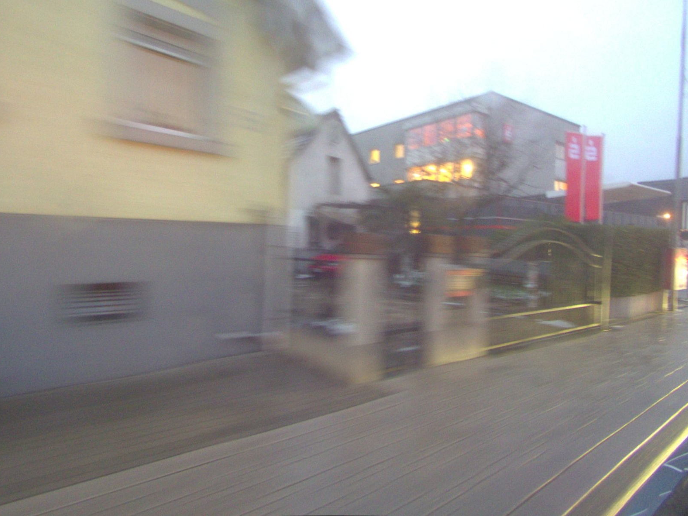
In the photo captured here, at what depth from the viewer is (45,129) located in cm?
375

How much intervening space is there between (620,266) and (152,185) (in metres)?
9.79

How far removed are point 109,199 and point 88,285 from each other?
83 cm

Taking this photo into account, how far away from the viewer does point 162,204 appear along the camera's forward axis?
4.55m

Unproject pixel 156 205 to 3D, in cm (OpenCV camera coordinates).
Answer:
(-200, -54, 451)

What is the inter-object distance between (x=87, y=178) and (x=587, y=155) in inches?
841

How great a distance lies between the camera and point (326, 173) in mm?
18020

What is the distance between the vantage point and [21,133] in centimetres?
363

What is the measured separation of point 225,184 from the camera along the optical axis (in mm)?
5038

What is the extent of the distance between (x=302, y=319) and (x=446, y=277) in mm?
3340

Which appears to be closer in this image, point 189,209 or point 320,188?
point 189,209

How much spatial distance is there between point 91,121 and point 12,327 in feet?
6.28

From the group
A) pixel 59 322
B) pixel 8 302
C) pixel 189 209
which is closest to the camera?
pixel 8 302

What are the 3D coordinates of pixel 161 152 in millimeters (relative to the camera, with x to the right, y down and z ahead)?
(-1953, -1086, 4493)

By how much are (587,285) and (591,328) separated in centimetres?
95

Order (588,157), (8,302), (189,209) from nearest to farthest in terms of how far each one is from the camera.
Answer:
(8,302), (189,209), (588,157)

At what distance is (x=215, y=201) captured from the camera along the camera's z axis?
4.96 m

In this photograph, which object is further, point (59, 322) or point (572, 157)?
point (572, 157)

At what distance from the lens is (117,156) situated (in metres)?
4.20

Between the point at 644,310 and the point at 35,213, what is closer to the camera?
the point at 35,213

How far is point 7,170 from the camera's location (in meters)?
3.59

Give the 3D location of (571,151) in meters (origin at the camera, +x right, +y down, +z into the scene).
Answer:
(10.22, -4.62, 19.39)

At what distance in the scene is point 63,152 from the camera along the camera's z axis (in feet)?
12.7
